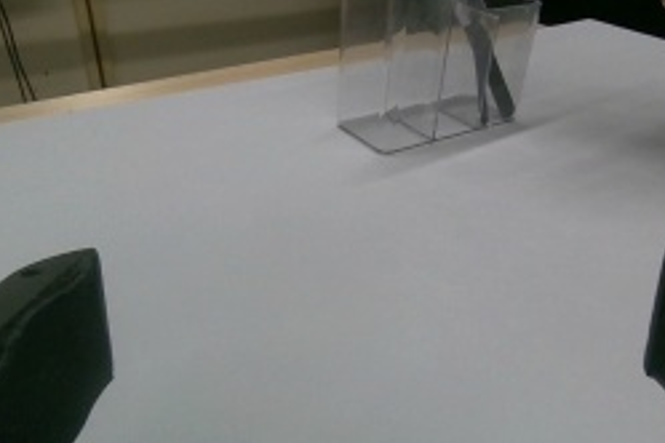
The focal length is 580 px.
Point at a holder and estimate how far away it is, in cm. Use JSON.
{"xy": [436, 41], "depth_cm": 35.0}
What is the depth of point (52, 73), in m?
1.40
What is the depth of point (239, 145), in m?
0.38
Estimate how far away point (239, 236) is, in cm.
29.7
